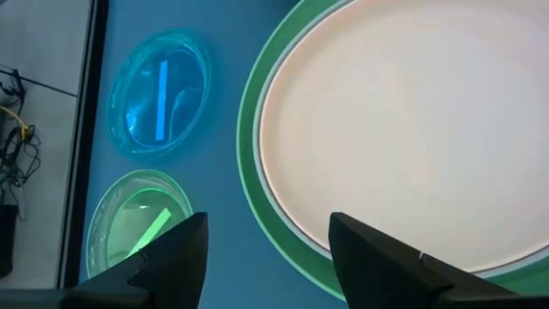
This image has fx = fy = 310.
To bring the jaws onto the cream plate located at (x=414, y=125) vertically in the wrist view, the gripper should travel 1.7 centimetres up.
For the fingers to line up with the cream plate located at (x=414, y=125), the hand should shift 10.4 centimetres right.
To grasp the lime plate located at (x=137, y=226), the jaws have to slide left.
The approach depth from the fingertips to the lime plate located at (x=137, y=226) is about 20.8 centimetres.
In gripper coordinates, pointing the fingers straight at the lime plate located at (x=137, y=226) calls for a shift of 12.9 centimetres left and 11.4 centimetres down.
